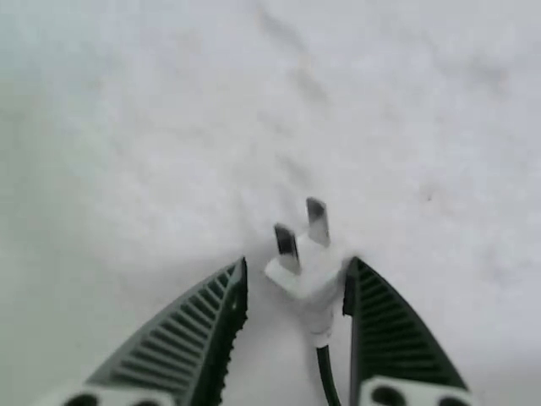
Find the depth of the spot at pixel (x=185, y=382). In mm, please. Roughly is fine. Use a full sentence.
Answer: The camera depth at the spot at pixel (x=185, y=382) is 81 millimeters.
How far are the spot at pixel (x=215, y=331) and the spot at pixel (x=185, y=382) from each other, in mm? Roughly is fine. Use a full sentence.
Answer: In the real scene, the spot at pixel (x=215, y=331) and the spot at pixel (x=185, y=382) are separated by 16 millimeters, point to point.
Calculate the distance from the spot at pixel (x=183, y=360) to the spot at pixel (x=406, y=339). In mm, please. Roughly is fine. Reply in plain English.
Answer: Straight-line distance, the spot at pixel (x=183, y=360) to the spot at pixel (x=406, y=339): 51 millimeters.
